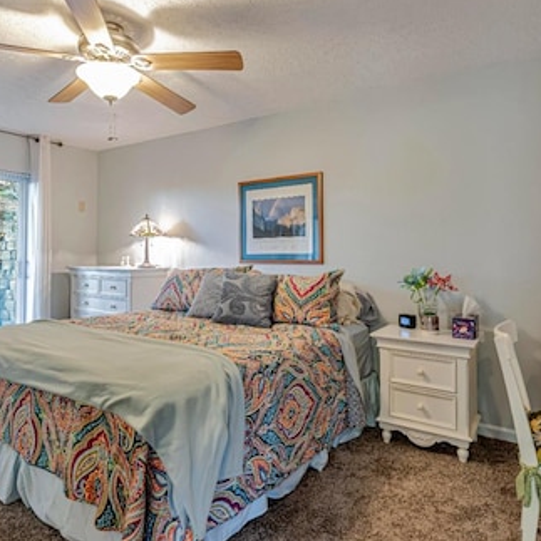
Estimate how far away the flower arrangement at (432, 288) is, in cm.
291.7
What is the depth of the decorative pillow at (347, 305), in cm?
310.9
